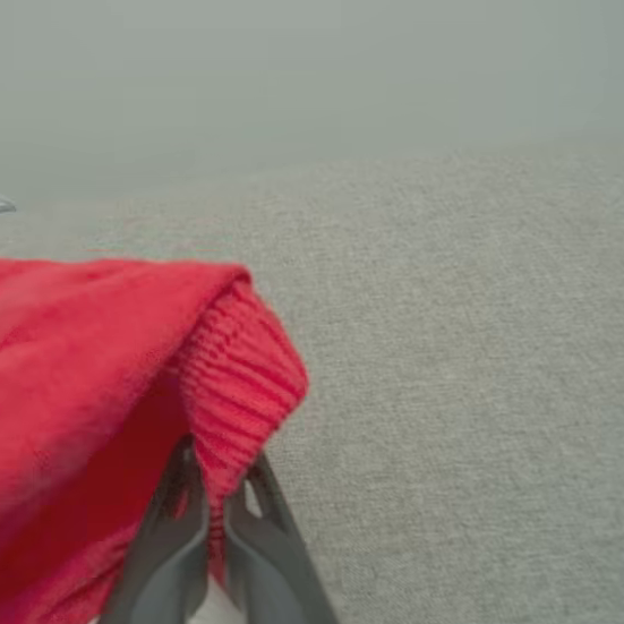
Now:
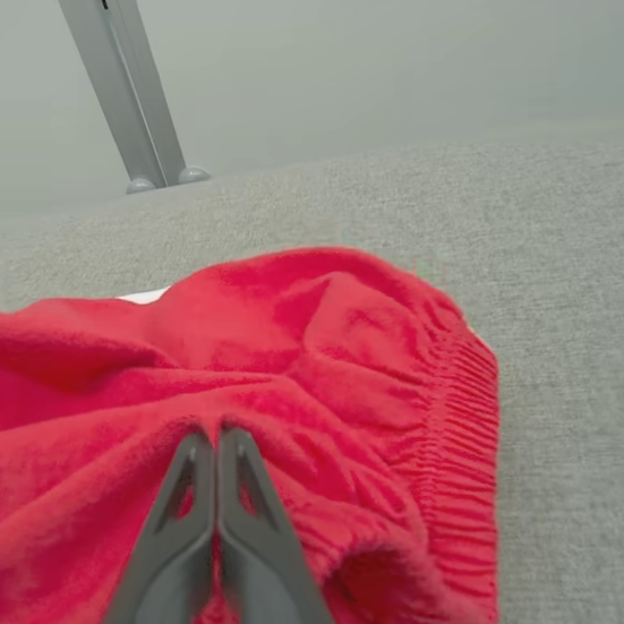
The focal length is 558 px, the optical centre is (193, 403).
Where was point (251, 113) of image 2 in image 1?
[47, 148]
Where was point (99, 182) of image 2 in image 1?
out of view
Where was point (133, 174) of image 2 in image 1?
out of view
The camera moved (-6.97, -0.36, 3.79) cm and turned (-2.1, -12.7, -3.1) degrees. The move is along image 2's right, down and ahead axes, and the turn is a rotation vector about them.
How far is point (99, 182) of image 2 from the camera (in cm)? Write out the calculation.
Match in image 1: out of view, so can't triangulate
Depth by eye ≈ 68.1 cm
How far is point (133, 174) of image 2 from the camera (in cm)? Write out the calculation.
Match in image 1: out of view, so can't triangulate
Depth by eye ≈ 66.8 cm
